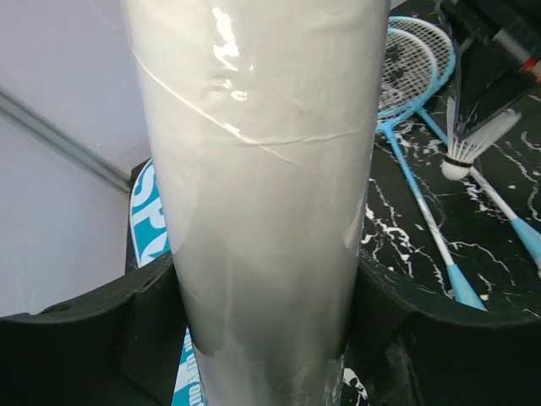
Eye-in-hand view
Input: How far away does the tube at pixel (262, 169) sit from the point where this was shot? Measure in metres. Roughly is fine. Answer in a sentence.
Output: From the viewpoint of this photo, the tube at pixel (262, 169) is 0.07 metres away.
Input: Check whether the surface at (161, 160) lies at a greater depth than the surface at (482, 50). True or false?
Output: false
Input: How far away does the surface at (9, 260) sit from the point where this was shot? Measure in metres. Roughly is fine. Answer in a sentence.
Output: The z-distance from the camera to the surface at (9, 260) is 0.45 metres.
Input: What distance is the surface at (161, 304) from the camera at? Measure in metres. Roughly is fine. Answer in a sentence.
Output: From the lens, the surface at (161, 304) is about 0.10 metres away.
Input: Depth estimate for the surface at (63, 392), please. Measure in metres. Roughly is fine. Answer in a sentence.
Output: Looking through the camera, the surface at (63, 392) is about 0.06 metres away.
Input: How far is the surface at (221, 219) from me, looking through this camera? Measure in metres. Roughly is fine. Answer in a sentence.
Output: The camera's distance to the surface at (221, 219) comes out to 0.08 metres.
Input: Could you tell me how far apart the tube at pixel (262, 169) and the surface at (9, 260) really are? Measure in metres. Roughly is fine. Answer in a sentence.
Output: In the real scene, the tube at pixel (262, 169) and the surface at (9, 260) are separated by 0.53 metres, point to point.
